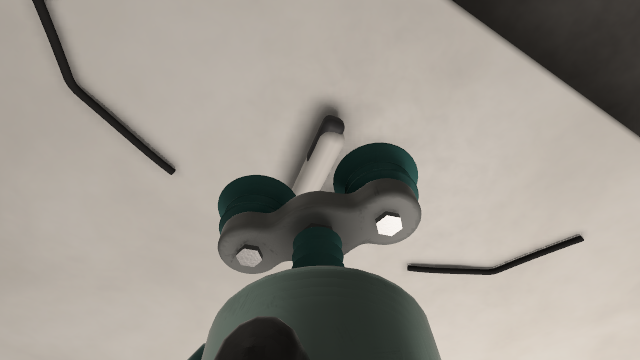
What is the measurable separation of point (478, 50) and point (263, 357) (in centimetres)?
53.5

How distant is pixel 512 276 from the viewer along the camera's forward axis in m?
0.734

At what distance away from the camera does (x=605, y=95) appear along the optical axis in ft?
4.242

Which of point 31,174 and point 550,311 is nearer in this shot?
point 31,174

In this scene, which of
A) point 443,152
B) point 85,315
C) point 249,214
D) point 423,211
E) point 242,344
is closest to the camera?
point 242,344

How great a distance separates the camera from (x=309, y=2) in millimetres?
440

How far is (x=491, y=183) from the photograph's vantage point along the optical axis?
0.601 metres

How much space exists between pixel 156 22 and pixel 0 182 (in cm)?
40.9

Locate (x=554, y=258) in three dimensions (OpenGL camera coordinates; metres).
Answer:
(0.493, -0.165, -0.707)

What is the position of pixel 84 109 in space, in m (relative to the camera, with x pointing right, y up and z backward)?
(-0.356, 0.107, -0.508)

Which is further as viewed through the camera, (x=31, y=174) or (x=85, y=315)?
(x=85, y=315)

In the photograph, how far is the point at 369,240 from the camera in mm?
114

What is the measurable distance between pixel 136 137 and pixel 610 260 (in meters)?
0.955

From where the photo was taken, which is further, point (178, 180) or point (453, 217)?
point (453, 217)

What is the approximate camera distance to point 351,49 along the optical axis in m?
0.472

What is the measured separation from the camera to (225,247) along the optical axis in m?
0.114

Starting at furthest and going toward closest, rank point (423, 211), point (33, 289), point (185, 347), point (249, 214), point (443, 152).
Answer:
point (185, 347), point (33, 289), point (423, 211), point (443, 152), point (249, 214)

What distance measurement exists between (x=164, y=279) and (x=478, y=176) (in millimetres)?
655

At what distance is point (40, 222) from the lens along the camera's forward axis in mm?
620

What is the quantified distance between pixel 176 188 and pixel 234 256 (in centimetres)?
52.2

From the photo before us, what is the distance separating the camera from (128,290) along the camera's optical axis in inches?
28.51

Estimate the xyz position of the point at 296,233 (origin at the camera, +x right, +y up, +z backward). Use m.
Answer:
(-0.008, -0.018, -0.111)

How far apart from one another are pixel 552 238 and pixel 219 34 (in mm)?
716
